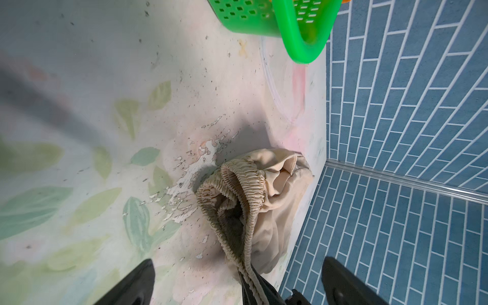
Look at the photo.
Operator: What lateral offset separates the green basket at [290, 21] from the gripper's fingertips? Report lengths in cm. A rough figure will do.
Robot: 4 to the right
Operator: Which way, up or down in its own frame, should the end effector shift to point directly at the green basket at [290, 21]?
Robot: up
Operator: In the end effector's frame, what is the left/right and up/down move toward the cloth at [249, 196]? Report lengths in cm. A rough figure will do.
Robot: 2 to the right and 3 down
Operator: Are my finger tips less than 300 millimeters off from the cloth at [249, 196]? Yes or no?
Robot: yes
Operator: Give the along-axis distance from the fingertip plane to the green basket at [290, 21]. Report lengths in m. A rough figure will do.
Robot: 0.09
